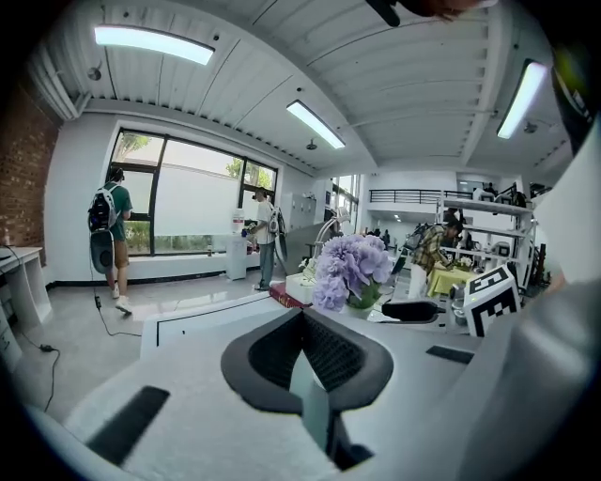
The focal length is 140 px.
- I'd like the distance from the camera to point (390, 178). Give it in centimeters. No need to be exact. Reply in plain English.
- The distance from the camera to point (390, 178) is 369 centimeters.
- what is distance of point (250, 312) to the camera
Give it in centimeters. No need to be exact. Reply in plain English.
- Point (250, 312) has a depth from the camera of 47 centimeters.
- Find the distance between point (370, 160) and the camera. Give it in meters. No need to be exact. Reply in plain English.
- Relative to the camera, point (370, 160) sits at a depth of 2.77 meters.
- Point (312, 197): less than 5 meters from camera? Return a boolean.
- True
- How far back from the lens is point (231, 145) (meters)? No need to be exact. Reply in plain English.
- Measured from the camera, point (231, 145) is 2.35 meters away.
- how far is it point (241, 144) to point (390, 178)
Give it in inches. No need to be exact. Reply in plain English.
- The direct distance between point (241, 144) and point (390, 178) works out to 161 inches.
